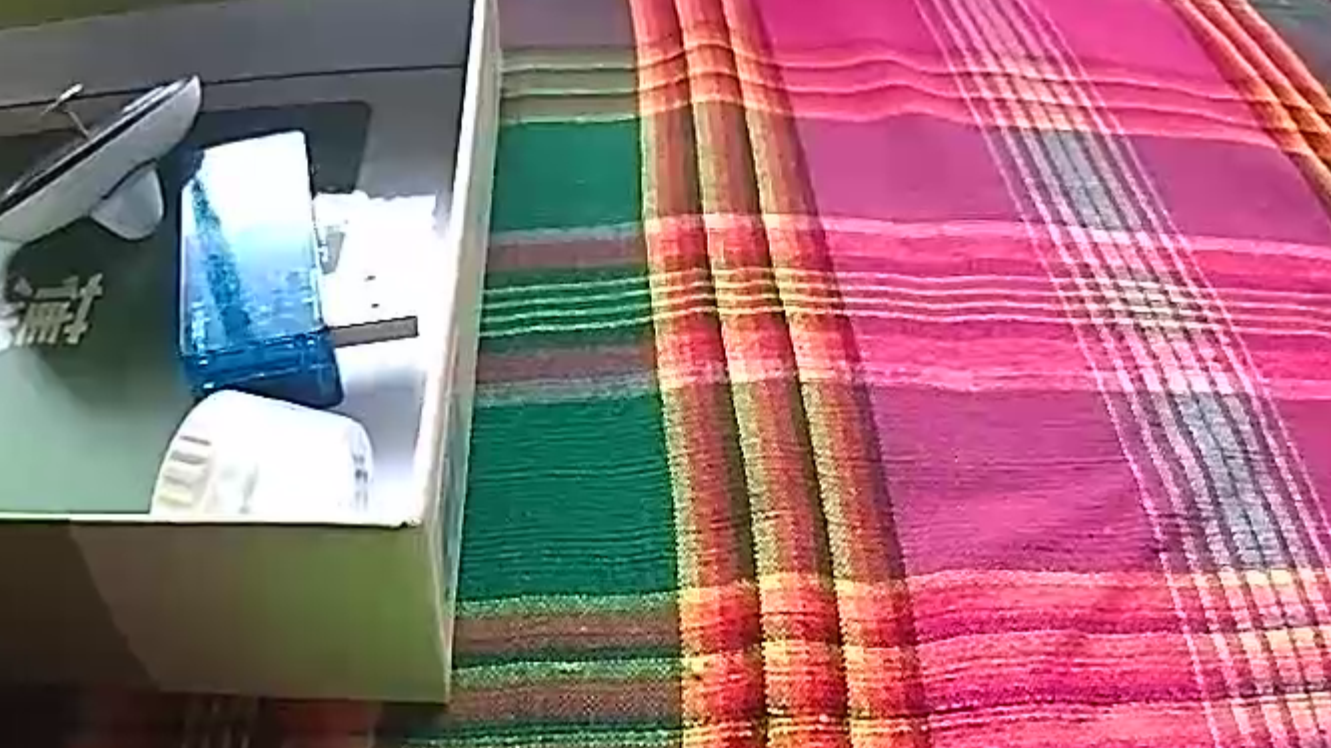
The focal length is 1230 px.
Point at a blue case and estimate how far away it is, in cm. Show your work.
Pixel: (246, 249)
Edge pixels: (177, 288), (316, 268)
Apparent span = sqrt((316 - 177)^2 + (288 - 268)^2) = 140 px
True span: about 2.1 cm
Distance = focal length * true span / apparent span = 1230 * 2.1 / 140 = 18.4 cm
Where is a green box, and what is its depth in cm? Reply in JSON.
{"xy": [46, 573], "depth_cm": 13.1}
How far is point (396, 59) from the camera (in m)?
0.232
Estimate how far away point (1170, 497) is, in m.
0.159
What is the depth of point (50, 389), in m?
0.187
